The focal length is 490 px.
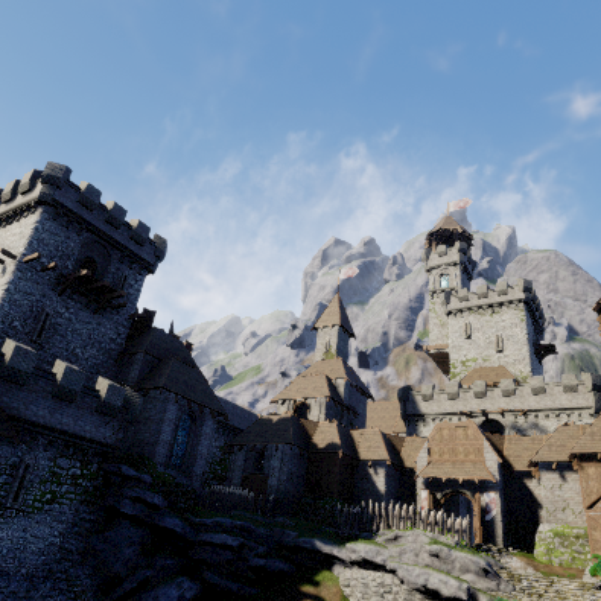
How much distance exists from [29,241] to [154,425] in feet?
50.5

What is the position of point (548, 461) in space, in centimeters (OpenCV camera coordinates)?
(1776, 1159, 3482)

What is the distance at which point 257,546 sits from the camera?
31136 mm

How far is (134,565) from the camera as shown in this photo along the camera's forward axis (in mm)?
28741

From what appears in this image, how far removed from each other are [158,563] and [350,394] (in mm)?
27632

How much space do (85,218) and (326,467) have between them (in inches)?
1099

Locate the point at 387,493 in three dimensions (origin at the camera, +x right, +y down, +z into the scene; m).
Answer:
(7.32, 16.36, 41.07)

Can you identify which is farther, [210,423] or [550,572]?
[210,423]

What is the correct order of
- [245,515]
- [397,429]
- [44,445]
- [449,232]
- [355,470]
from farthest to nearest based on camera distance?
[449,232]
[397,429]
[355,470]
[245,515]
[44,445]

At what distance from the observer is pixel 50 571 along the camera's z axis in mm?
25844

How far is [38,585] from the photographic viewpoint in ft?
82.5

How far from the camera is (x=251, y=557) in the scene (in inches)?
1209

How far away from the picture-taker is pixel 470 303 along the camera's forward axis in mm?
65963

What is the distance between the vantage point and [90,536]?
91.9 ft

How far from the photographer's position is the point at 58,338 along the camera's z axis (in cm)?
3433

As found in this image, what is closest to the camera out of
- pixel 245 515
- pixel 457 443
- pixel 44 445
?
pixel 44 445

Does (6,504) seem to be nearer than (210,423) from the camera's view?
Yes

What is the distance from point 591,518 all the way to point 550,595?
5898 millimetres

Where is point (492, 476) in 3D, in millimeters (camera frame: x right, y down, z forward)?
(14212, 13119, 36039)

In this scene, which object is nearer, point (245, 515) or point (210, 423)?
point (245, 515)

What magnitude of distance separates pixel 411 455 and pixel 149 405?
943 inches

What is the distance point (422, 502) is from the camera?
1516 inches

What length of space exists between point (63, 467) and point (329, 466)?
21416 mm
